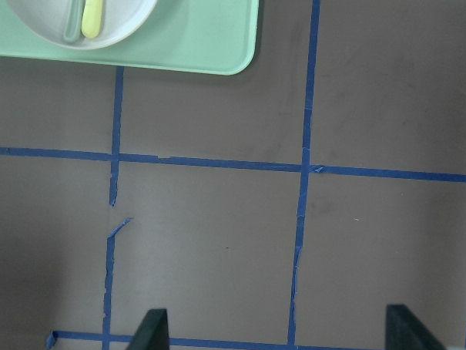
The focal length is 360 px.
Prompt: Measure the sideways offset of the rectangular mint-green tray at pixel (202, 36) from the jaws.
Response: 0.071m to the left

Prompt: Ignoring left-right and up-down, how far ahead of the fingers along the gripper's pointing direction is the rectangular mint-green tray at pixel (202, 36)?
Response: ~0.311m

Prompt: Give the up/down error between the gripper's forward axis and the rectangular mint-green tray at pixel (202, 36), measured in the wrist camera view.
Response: 0.214m up

